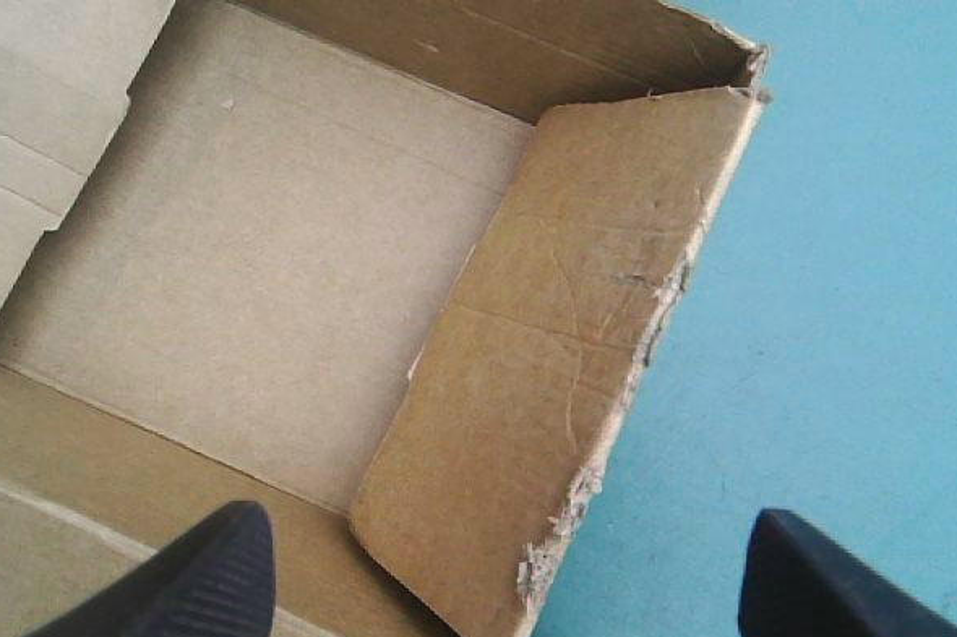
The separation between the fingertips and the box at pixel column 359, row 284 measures 20.9 cm.
